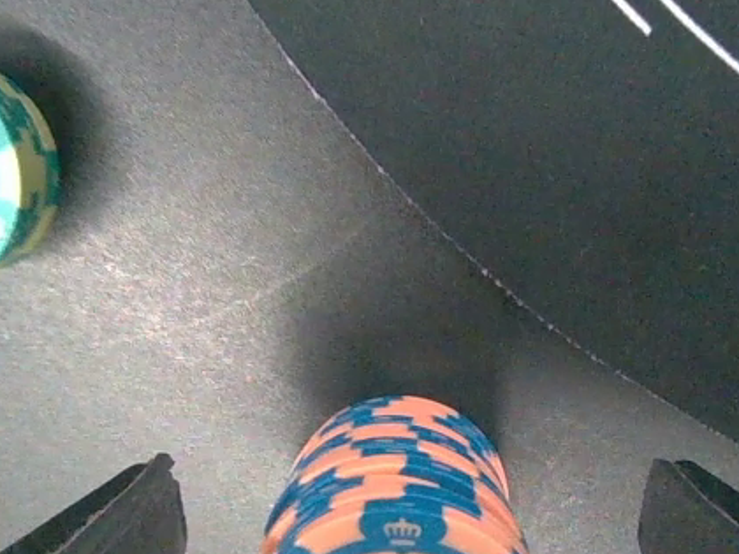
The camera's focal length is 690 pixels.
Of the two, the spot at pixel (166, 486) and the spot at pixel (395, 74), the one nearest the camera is the spot at pixel (166, 486).
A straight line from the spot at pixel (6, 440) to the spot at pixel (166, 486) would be 0.067 meters long.
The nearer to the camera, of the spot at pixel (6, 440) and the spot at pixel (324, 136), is the spot at pixel (324, 136).
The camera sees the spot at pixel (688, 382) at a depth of 0.118 meters.
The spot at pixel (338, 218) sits 0.121 meters from the camera.
